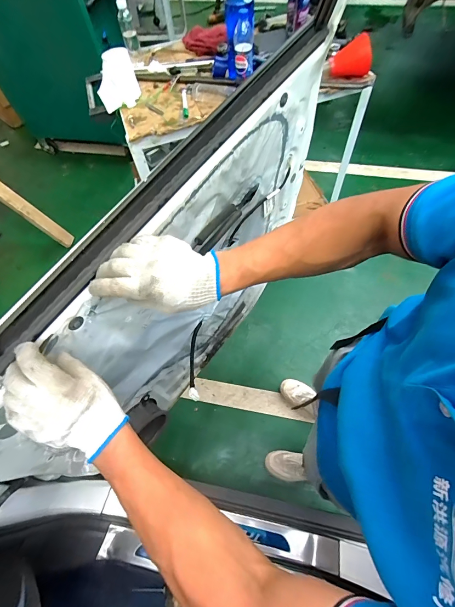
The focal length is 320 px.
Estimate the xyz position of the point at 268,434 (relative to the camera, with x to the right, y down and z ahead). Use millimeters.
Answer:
(175, 562, 1363)

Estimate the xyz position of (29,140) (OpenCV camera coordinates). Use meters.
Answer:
(-1.432, -1.175, 2.300)

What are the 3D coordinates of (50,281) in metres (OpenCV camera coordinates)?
(-0.234, -0.029, 0.419)

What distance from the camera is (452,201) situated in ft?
0.951

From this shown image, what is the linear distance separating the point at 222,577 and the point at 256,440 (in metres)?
1.146

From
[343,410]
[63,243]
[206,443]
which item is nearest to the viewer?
[343,410]

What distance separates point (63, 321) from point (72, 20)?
1.736 m

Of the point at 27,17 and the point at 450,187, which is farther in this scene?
the point at 27,17

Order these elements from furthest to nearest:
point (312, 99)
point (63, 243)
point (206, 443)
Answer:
1. point (63, 243)
2. point (206, 443)
3. point (312, 99)

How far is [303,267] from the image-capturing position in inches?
16.10

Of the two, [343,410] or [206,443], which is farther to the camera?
[206,443]

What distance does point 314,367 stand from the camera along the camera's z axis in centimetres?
145.0

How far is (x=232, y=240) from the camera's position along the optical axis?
0.731 m

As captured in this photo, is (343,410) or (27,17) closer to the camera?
(343,410)

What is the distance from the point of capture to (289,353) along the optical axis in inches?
59.60

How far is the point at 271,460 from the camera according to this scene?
4.173 ft

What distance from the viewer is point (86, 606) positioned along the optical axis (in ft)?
2.585

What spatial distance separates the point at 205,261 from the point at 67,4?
1713 mm

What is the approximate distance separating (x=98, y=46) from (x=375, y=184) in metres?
1.751

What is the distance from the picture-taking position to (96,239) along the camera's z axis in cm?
43.4

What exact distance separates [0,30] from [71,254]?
1923mm

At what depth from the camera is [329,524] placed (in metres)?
0.922

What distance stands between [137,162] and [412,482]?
118.1 cm
